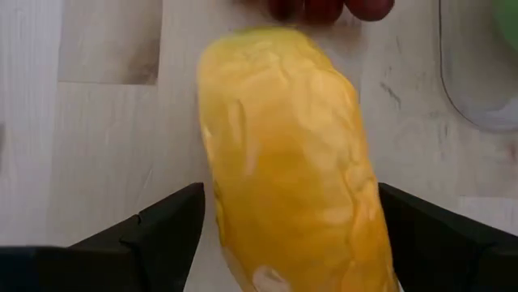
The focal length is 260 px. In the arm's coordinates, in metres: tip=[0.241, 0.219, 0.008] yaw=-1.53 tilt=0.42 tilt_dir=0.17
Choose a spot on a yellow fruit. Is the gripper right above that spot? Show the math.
Yellow fruit: at (292, 154)
Spot straight below the gripper: (286, 191)
Error right in the picture ≈ 0.001 m
Error up in the picture ≈ 0.015 m
Picture right, in the arm's axes = (cos(yaw), sin(yaw)) = (cos(-1.53), sin(-1.53)) = (0.041, -0.999)
Picture up, in the arm's axes = (-sin(yaw), cos(yaw)) = (0.999, 0.041)
Move = error right * picture right + error up * picture up = 0.001 * (0.041, -0.999) + 0.015 * (0.999, 0.041) = (0.015, 0.000) m
Target = tip + move = (0.241, 0.219) + (0.015, 0.000) = (0.256, 0.219) m
Distance to move = sqrt(0.015^2 + 0.000^2) = 0.015 m
Lined up (within 0.02 m)? 0.015 < 0.02, so yes
